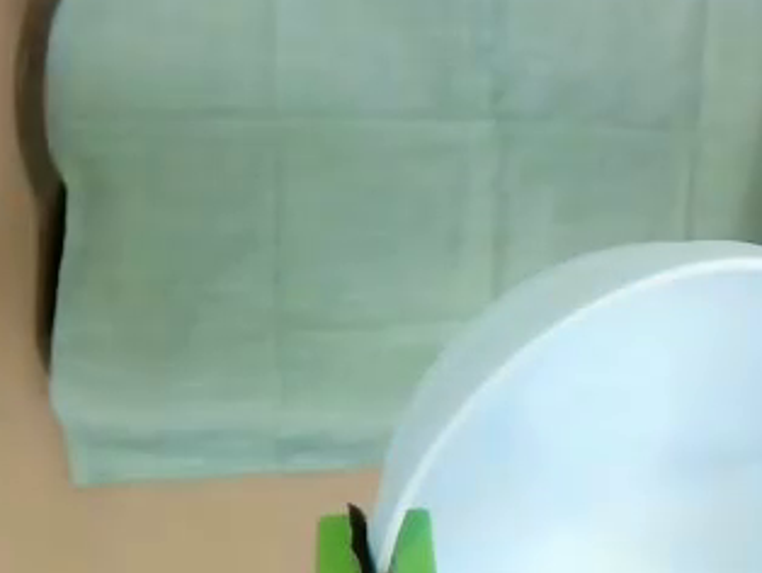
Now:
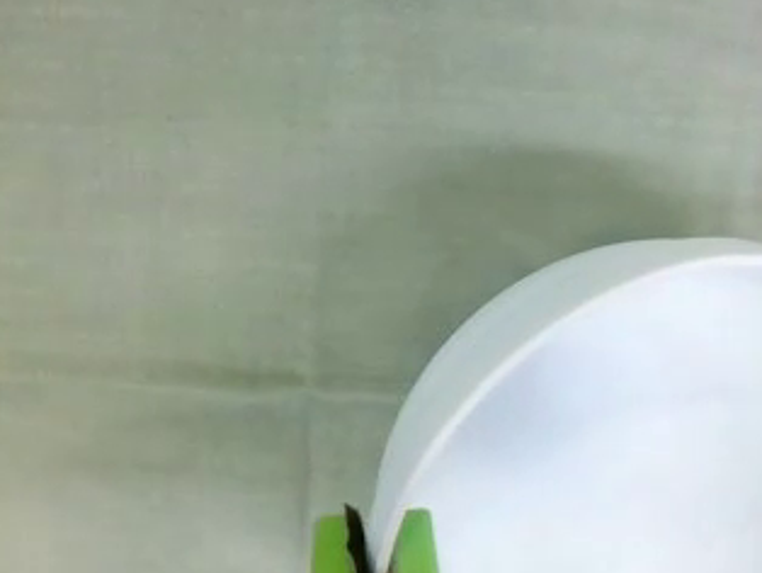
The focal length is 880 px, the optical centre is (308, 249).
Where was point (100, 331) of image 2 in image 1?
[126, 39]
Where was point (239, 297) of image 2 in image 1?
[191, 25]
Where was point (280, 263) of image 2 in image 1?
[210, 10]
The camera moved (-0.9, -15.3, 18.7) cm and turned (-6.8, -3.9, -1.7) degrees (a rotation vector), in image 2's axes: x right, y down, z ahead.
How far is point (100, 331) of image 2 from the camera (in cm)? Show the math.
Match in image 1: (126, 39)
Lens distortion: small
With the camera's turn undone = (126, 39) rotated by (6.8, 3.9, 1.7) degrees = (190, -77)
Disparity in y = -77 - 331 = -408 px
Pixels from centre = -77 - 249 = -326 px
Depth = (focal length · move down - pixels from centre · move ahead) / disparity = (880 · (-15.3) - (-326) · 18.7) / (-408) = (-13464 - (-6096.2)) / (-408) = -7367.8 / (-408) = 18.1 cm
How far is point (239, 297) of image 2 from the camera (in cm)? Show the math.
Match in image 1: (191, 25)
Lens distortion: small
With the camera's turn undone = (191, 25) rotated by (6.8, 3.9, 1.7) degrees = (257, -91)
Disparity in y = -91 - 297 = -388 px
Pixels from centre = -91 - 249 = -340 px
Depth = (focal length · move down - pixels from centre · move ahead) / disparity = (880 · (-15.3) - (-340) · 18.7) / (-388) = (-13464 - (-6358)) / (-388) = -7106 / (-388) = 18.3 cm
